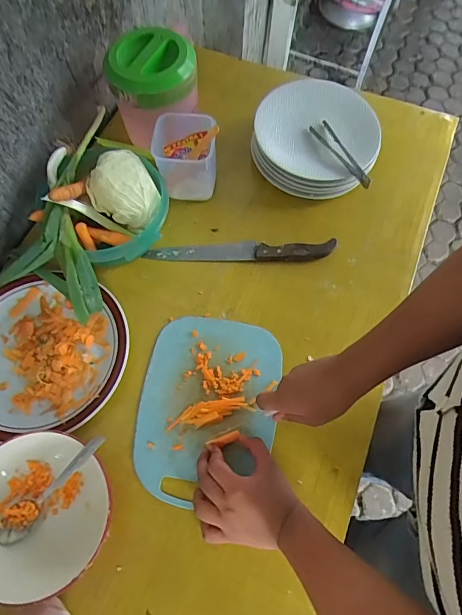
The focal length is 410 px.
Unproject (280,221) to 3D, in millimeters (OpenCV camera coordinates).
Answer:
(82, -141, 672)

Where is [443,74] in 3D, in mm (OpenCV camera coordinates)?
(982, -1078, 1890)

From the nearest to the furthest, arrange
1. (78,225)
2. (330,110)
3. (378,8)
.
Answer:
1. (78,225)
2. (330,110)
3. (378,8)

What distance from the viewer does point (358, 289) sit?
627 mm

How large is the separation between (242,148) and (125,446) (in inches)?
21.60

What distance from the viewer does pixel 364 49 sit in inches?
73.74

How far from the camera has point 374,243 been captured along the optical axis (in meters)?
0.652

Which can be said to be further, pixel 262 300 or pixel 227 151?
pixel 227 151

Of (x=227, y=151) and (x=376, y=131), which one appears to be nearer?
(x=376, y=131)

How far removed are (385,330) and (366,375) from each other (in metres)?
0.055

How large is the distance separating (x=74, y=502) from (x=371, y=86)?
196.1 cm

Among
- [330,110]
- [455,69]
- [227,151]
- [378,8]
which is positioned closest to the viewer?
[330,110]

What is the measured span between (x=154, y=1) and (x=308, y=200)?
0.505 m

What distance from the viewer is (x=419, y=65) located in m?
1.852

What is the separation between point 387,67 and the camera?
1.881 meters

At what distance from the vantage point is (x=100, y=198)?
1.884 feet

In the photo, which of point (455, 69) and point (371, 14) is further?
point (455, 69)

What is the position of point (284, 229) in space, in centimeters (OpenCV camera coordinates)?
(8.8, -12.8, 67.0)

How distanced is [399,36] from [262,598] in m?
2.377

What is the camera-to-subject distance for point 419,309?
425mm

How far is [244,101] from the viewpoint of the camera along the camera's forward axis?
2.608 ft

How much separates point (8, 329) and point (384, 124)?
698 millimetres

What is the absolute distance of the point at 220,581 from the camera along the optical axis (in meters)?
0.484
